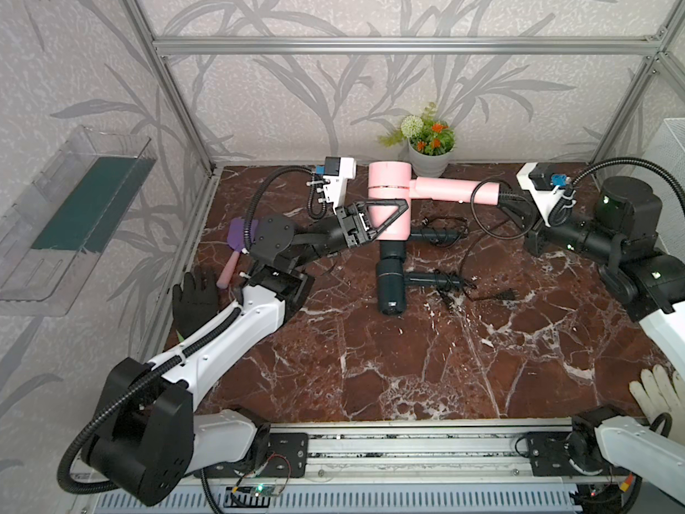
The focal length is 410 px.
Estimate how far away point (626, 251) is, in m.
0.51
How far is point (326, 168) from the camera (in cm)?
63.2
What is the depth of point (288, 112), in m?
1.13
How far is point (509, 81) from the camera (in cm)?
106.5
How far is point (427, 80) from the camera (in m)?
1.06
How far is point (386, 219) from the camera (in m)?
0.60
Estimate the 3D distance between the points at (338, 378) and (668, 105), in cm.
98.3
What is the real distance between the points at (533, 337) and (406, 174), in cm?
52.3
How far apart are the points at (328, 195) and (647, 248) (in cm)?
44.7
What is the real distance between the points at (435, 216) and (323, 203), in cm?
52.1
